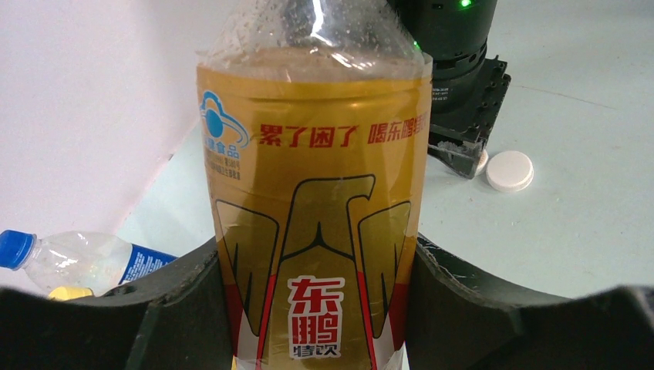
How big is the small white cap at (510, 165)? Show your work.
Real size ≈ 3.9 cm
Opposite edges: (510, 151), (510, 192)
Size in pixels = 192 − 151 = 41 px
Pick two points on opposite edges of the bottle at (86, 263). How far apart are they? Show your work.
Real size ≈ 5.0 cm
Opposite edges: (85, 286), (88, 233)
Size in pixels = √((88 − 85)² + (286 − 233)²) = 53 px
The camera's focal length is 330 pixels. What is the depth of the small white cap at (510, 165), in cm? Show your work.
Depth = focal length × real size ÷ size in pixels = 330 × 3.9 ÷ 41 = 31.4 cm
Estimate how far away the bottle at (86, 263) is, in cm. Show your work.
Depth = focal length × real size ÷ size in pixels = 330 × 5.0 ÷ 53 = 31.1 cm
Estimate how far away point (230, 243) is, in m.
0.09
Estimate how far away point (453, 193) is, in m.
0.34
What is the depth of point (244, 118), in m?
0.07
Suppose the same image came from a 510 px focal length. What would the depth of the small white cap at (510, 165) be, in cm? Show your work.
Depth = focal length × real size ÷ size in pixels = 510 × 3.9 ÷ 41 = 48.5 cm
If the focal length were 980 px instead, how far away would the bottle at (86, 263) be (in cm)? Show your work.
Depth = focal length × real size ÷ size in pixels = 980 × 5.0 ÷ 53 = 92.5 cm
